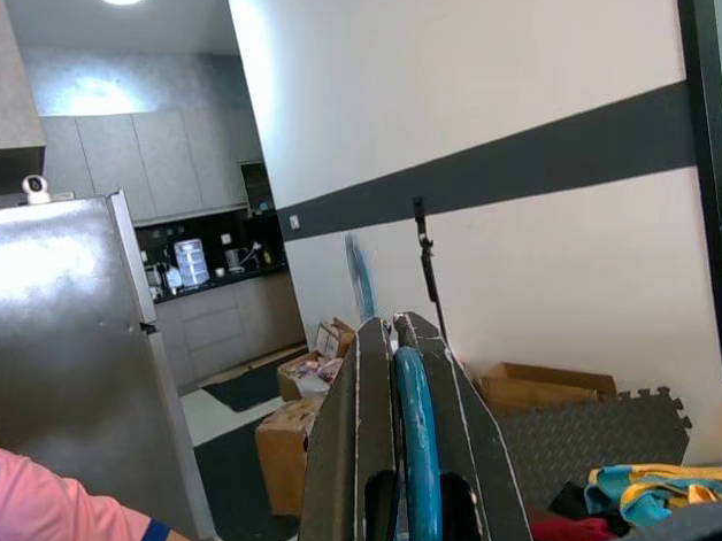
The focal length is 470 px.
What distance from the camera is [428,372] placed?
84 mm

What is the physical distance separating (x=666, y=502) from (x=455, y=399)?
31.82 inches

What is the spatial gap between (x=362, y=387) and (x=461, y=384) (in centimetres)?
1.7

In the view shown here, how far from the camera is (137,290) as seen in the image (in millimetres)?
1486

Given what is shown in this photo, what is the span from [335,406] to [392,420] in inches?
0.43

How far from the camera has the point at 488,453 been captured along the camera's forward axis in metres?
0.07

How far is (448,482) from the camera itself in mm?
68

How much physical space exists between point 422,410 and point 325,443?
0.02m

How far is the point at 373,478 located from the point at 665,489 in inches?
32.82

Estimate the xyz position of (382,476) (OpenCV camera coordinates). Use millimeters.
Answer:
(3, 29, 67)

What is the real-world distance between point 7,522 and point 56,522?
1.69 inches

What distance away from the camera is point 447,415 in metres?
0.08

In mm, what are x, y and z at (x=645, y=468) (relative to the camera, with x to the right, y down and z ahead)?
(465, 323, 760)

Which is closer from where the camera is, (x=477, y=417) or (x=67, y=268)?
(x=477, y=417)

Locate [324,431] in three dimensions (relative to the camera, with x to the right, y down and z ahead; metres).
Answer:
(-0.006, 0.026, 0.077)

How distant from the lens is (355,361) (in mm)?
87

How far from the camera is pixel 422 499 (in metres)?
0.07

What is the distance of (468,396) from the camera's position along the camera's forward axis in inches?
3.14

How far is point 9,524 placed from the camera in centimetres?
48.2
